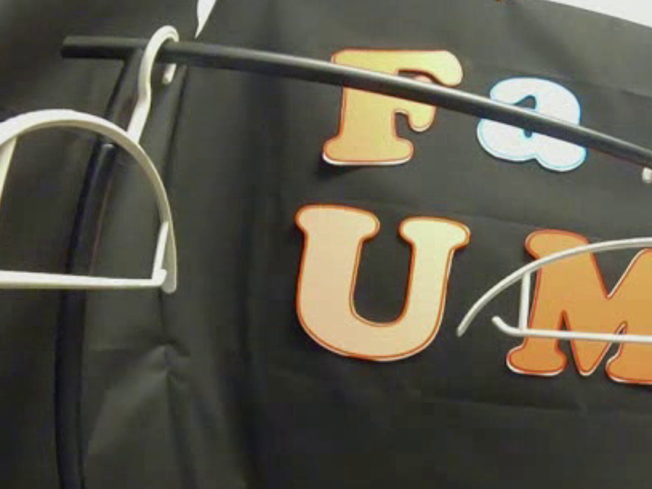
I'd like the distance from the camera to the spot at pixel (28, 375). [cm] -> 67.1 cm
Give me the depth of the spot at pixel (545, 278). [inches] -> 36.2 in
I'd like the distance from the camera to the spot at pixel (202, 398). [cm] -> 99.0 cm
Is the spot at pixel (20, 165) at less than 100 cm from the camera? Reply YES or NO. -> YES
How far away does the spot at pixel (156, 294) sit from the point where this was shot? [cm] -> 97.6 cm
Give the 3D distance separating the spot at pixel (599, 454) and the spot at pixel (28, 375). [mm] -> 1049 mm
